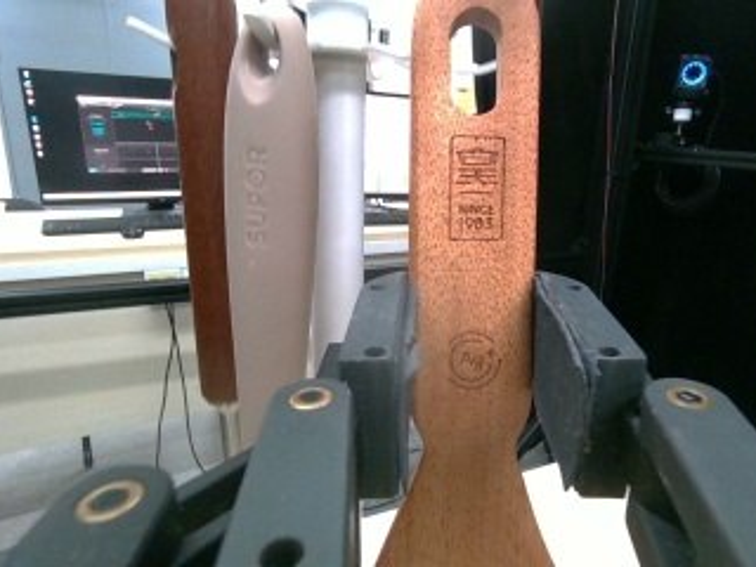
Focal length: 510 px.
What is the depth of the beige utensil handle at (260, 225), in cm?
11.9
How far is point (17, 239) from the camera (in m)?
1.196
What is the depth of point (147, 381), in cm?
133.0
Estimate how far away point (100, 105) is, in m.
1.393
